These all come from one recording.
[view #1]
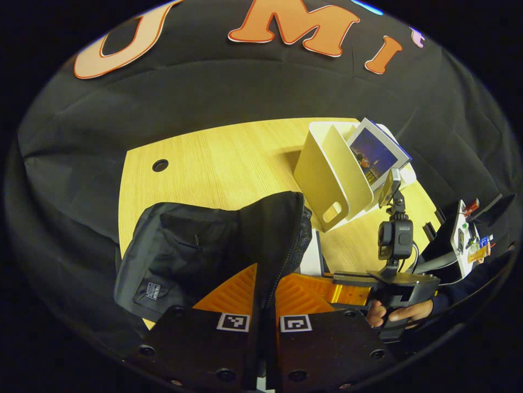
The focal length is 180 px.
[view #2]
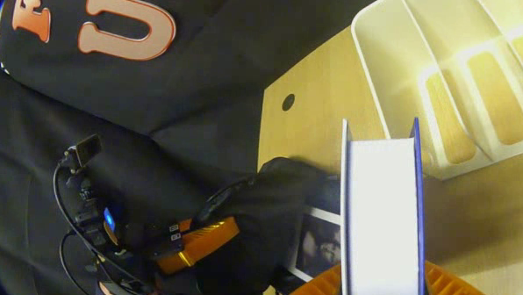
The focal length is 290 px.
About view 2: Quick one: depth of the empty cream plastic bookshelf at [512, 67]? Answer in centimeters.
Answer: 26.8
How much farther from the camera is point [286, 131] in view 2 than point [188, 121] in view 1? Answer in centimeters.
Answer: 22.7
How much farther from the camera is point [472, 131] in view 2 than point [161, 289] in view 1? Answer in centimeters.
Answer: 9.6
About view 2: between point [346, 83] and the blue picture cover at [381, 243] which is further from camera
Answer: point [346, 83]
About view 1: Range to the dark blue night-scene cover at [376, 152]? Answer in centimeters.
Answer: 34.1
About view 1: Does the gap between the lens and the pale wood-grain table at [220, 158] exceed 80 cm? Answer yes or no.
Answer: No
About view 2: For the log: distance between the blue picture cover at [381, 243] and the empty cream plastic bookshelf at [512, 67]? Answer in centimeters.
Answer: 38.5
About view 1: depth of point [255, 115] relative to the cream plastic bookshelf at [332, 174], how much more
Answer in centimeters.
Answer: 27.8
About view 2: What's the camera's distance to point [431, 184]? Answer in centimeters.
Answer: 34.9
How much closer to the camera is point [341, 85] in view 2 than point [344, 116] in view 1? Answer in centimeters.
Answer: 15.4
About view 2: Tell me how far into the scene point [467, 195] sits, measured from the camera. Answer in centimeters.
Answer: 29.5
